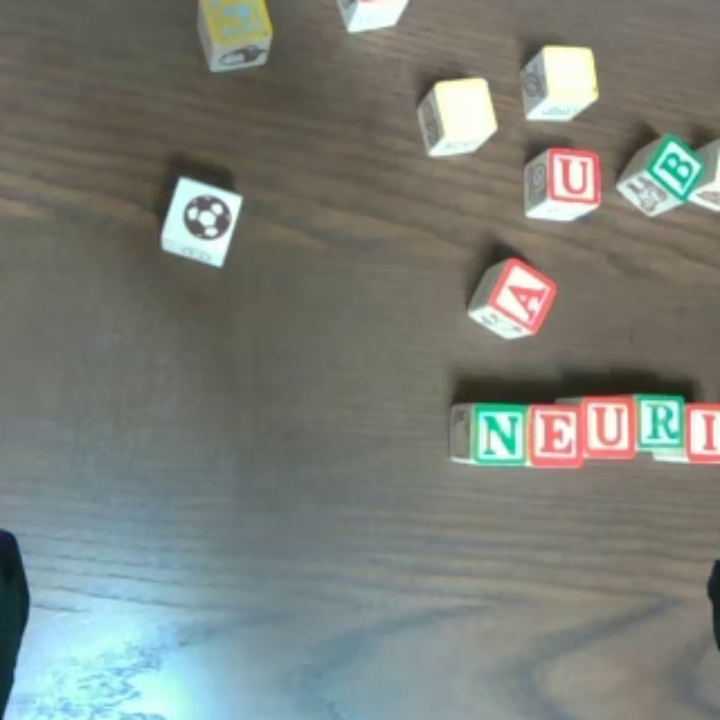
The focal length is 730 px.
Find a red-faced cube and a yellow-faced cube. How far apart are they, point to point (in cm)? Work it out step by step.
Red-faced cube: at (565, 169), depth ≈ 38.8 cm
Yellow-faced cube: at (455, 111), depth ≈ 37.5 cm
Offset in the image plane ≈ 6.6 cm
Depth offset = 38.8 - 37.5 = 1.3 cm
Straight-line distance = sqrt(offset in the image plane^2 + depth offset^2) = sqrt(6.6^2 + 1.3^2) = 6.7 cm
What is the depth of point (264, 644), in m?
0.344
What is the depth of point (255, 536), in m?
0.350
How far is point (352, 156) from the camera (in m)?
0.390
